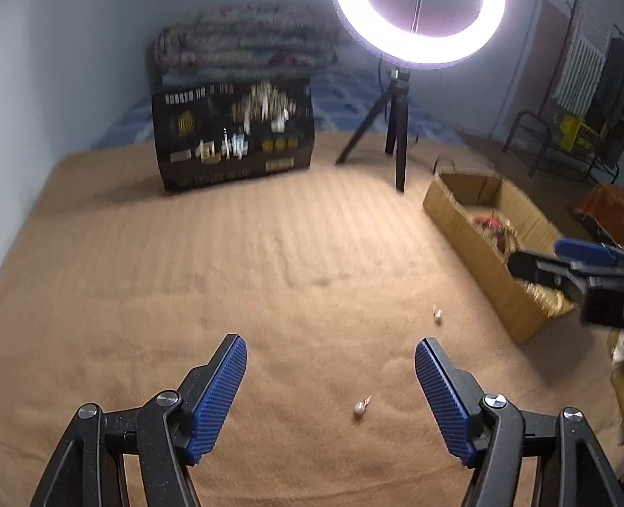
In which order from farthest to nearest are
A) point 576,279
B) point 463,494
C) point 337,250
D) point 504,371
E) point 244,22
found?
point 244,22
point 337,250
point 504,371
point 463,494
point 576,279

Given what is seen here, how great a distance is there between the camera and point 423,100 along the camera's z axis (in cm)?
165.6

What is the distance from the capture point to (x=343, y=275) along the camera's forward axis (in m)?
0.319

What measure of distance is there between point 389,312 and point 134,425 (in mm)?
260

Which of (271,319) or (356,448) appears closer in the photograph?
(356,448)

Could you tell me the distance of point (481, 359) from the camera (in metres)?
0.253

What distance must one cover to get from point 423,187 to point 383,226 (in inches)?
6.26

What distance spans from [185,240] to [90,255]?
0.135 m

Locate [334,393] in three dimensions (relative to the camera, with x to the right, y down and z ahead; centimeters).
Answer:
(1.8, 11.6, 22.5)

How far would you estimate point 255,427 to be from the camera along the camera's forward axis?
19.9 centimetres

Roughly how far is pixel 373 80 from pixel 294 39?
0.451 metres

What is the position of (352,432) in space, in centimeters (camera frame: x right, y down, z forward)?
(3.1, 14.2, 20.2)

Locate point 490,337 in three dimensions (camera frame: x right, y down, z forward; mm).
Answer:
(197, 92, 273)

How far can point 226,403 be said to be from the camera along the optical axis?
90mm

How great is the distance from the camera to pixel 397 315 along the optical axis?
0.939ft

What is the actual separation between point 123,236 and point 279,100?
287 mm

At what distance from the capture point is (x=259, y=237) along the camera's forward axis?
347mm

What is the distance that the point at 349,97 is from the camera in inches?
34.86

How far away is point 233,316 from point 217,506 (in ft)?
0.570

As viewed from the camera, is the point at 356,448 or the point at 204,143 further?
the point at 204,143

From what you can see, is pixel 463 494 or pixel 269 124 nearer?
pixel 463 494

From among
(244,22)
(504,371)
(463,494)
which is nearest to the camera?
(463,494)

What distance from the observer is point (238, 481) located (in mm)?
166
